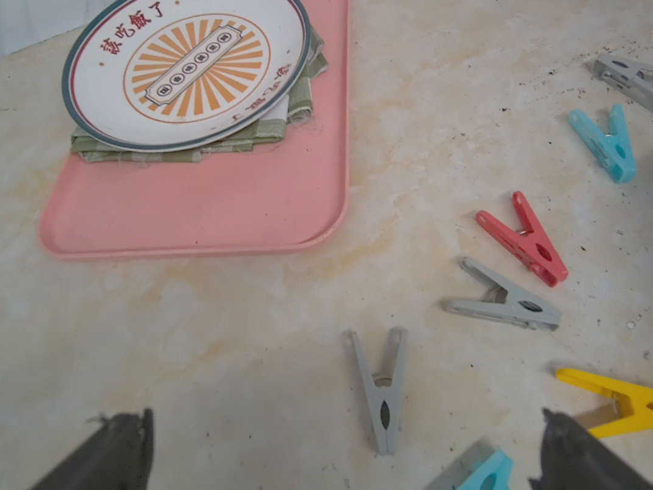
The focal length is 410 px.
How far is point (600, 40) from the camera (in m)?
0.316
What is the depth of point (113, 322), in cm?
25.1
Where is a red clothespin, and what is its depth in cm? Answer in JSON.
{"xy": [530, 245], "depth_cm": 23.0}
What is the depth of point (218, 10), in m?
0.370
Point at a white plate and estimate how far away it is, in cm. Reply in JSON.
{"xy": [187, 59], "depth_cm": 34.5}
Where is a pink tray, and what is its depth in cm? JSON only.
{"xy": [257, 202], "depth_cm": 28.0}
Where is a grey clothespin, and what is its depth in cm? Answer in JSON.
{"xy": [628, 74], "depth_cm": 29.4}
